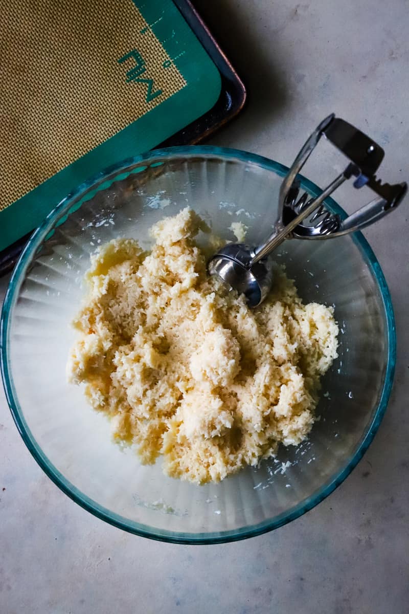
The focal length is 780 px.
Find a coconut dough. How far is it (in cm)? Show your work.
Location: (196, 356)
Edges: (88, 284), (308, 430)
Span in the image = √((308 - 88)² + (430 - 284)²) = 264 px
Actual span ≈ 16.0 cm
Distance from the camera = focal length × actual span / span in the image = 780 × 16.0 / 264 = 47.3 cm
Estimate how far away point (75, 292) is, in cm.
50.4
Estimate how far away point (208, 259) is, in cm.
49.3
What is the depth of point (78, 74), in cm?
51.3
